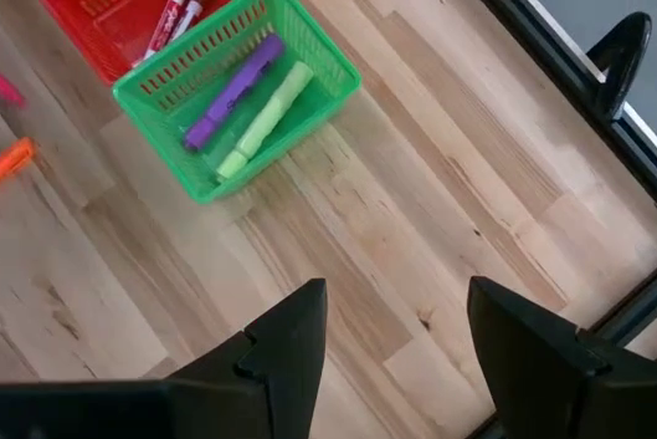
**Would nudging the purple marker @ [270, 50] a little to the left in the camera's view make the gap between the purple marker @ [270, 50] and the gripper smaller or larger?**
larger

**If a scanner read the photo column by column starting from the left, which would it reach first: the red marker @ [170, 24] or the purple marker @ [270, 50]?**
the red marker

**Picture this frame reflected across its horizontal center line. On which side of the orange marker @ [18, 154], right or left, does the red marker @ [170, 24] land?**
right

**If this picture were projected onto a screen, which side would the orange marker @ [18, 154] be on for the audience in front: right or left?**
left

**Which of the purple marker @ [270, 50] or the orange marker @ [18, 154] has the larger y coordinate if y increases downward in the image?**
the orange marker

